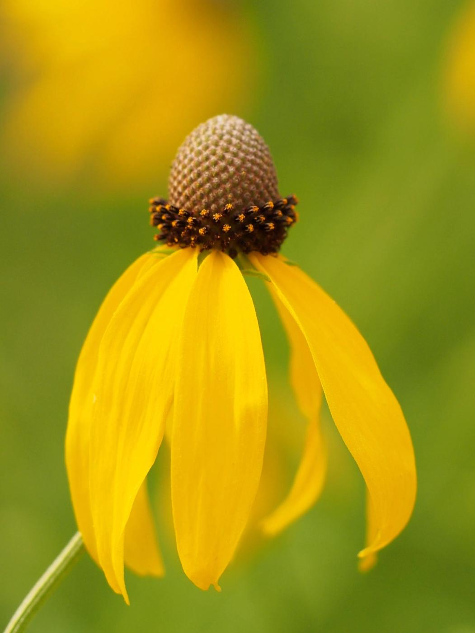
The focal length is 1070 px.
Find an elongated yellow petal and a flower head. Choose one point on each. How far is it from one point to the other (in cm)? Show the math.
Elongated yellow petal: at (135, 398), depth ≈ 12.6 cm
Flower head: at (218, 377), depth ≈ 12.3 cm
Difference in the image plane ≈ 1.0 cm
Depth difference = 12.6 − 12.3 = 0.3 cm
Distance = √(difference in the image plane² + depth difference²) = √(1.0² + 0.3²) = 1.0 cm
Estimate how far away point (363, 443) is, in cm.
12.4
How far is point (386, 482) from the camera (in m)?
0.125
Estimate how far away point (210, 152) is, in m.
0.139
